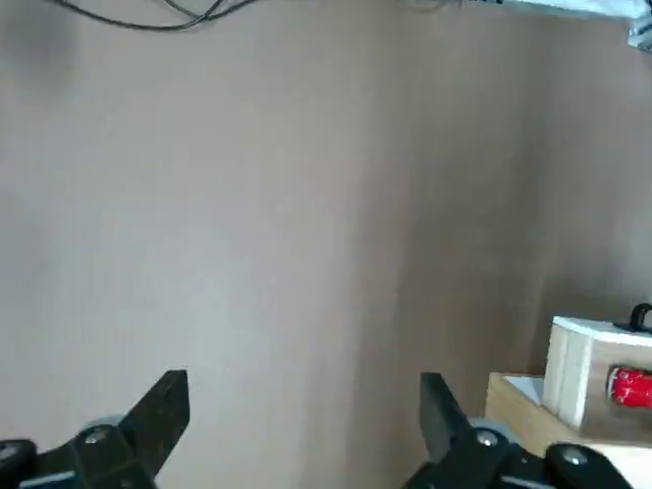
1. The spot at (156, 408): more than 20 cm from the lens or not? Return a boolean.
false
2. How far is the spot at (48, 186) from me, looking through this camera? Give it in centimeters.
57.6 cm
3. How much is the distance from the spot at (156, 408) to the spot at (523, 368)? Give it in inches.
25.3 in
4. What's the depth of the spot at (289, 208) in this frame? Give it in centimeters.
59.3 cm
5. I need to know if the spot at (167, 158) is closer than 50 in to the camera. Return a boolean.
true
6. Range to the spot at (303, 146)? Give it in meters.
0.587 m
